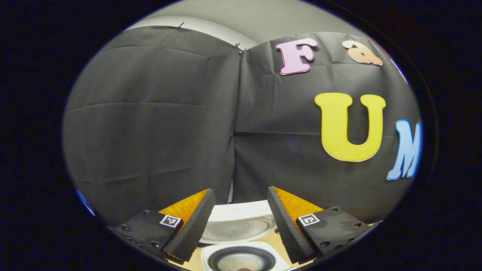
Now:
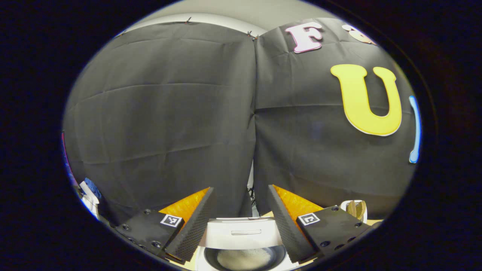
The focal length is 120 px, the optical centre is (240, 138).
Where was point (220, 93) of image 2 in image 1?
[203, 113]
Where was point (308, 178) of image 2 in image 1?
hidden
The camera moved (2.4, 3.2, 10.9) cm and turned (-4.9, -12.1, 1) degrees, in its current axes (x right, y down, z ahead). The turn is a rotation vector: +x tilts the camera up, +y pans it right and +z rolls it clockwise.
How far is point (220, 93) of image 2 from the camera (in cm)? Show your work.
In image 1: (203, 113)
Lens distortion: too large to triangulate
Estimated depth ≈ 53.6 cm
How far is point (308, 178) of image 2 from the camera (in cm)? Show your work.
In image 1: hidden, so can't triangulate
Estimated depth ≈ 46.9 cm
